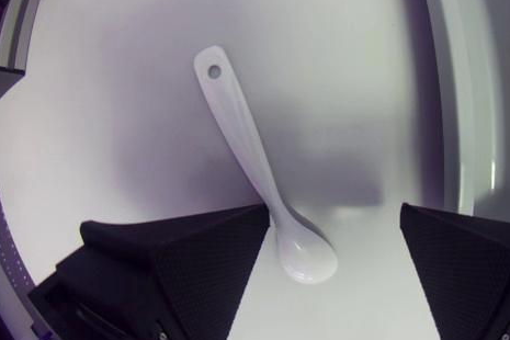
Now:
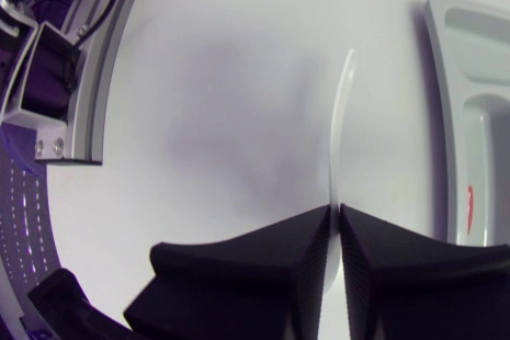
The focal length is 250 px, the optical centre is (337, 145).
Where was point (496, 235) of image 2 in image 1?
[507, 108]
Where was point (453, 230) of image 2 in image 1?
[448, 68]
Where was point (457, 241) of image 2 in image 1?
[458, 85]
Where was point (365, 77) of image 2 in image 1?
out of view
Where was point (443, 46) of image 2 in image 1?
out of view
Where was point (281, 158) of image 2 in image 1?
out of view
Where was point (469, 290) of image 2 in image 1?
on the gripper
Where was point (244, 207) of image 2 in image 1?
[140, 64]
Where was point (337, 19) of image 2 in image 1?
out of view
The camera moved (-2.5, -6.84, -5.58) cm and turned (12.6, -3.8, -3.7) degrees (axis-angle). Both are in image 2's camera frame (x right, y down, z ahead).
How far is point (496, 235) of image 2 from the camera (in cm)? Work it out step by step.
In image 1: (507, 108)
Lens distortion: too large to triangulate
Estimated depth ~ 18.0 cm
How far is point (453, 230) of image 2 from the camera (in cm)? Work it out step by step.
In image 1: (448, 68)
Lens distortion: too large to triangulate
Estimated depth ~ 15.4 cm
